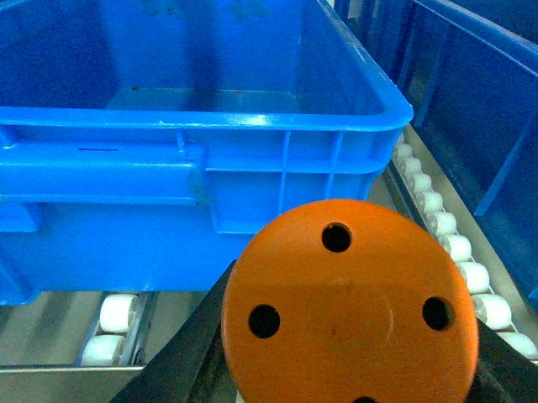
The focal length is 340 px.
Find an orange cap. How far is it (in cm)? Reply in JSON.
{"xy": [348, 293], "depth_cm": 6.3}
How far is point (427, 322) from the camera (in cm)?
6.5
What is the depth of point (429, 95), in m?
0.44
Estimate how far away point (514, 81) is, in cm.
28.0
